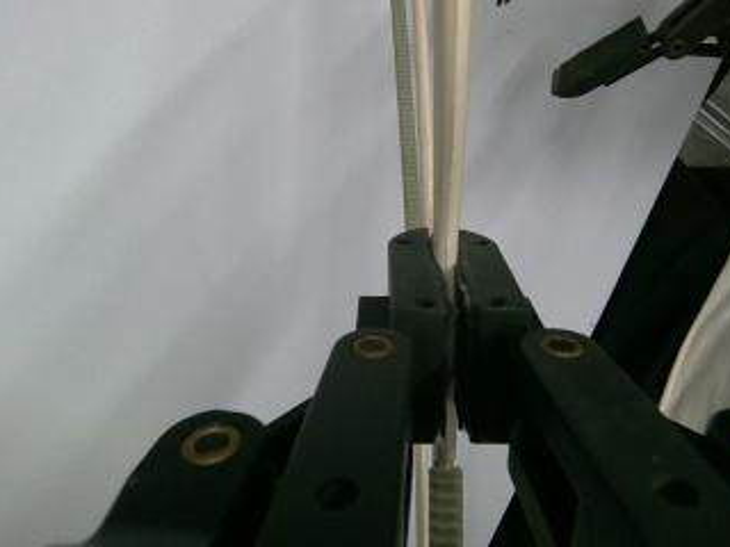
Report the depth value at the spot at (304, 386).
20.6 cm
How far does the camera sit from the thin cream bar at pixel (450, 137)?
8.7 cm
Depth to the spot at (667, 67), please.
29.0 cm
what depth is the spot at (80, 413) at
18.9 cm
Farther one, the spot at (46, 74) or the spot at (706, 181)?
the spot at (706, 181)
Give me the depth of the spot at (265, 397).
20.1 cm
